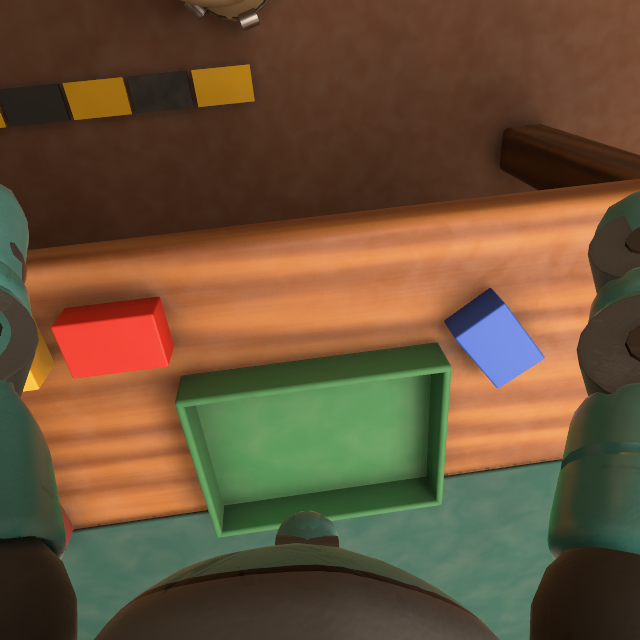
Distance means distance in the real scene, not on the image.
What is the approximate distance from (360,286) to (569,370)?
0.865 ft

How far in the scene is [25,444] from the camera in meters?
0.06

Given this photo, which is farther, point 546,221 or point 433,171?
point 433,171

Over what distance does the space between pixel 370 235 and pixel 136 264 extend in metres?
0.20

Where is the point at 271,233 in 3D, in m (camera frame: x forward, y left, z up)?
(0.422, 0.043, 0.076)

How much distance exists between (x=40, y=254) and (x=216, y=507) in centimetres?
31.2

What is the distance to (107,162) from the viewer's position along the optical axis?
1.07 metres

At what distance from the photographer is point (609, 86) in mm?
1102

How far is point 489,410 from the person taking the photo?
0.55m

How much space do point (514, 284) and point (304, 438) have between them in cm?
27.0

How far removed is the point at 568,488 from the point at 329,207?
3.780 ft

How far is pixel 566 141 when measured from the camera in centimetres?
94.8

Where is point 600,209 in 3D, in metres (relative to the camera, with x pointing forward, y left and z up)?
(0.433, -0.253, 0.100)

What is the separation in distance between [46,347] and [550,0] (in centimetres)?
115.2

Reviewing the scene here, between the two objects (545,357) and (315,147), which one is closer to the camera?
(545,357)

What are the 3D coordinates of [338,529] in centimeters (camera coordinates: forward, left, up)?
(61.2, -2.4, -26.7)

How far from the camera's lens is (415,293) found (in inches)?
17.99

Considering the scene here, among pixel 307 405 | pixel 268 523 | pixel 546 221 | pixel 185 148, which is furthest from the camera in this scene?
pixel 185 148

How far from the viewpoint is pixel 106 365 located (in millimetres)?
422

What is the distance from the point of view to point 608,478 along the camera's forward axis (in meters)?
0.06

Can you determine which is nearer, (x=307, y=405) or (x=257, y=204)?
(x=307, y=405)

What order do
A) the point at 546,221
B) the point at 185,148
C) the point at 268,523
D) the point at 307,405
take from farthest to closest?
the point at 185,148
the point at 268,523
the point at 307,405
the point at 546,221

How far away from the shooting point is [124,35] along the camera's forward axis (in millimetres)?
955
